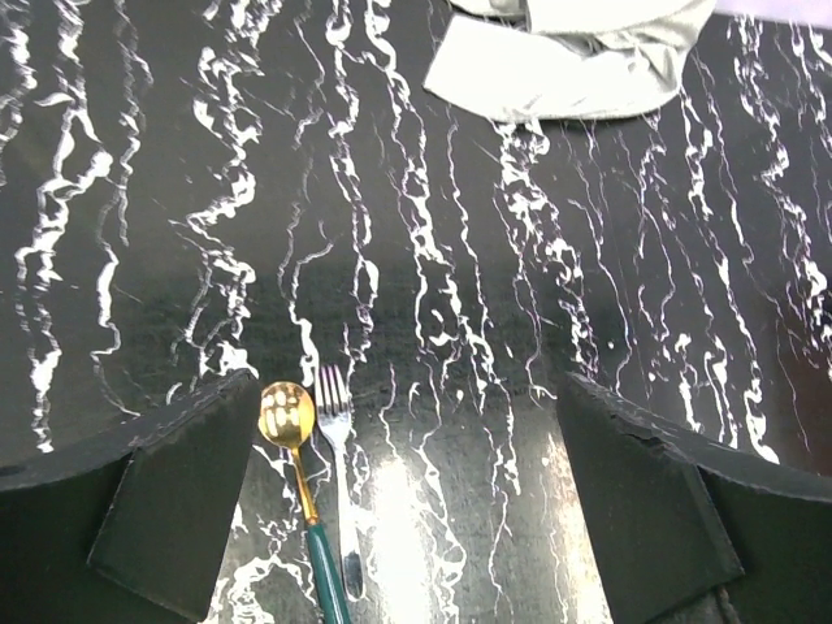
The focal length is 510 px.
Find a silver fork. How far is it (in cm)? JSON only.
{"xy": [333, 402], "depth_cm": 37.8}
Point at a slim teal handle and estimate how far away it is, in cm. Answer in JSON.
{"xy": [330, 590], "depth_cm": 34.5}
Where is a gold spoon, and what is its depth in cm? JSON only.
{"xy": [287, 408], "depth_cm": 35.6}
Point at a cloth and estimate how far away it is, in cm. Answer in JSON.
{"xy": [576, 59], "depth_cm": 50.9}
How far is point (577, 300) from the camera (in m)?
0.466
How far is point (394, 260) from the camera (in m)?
0.430
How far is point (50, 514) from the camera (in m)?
0.063
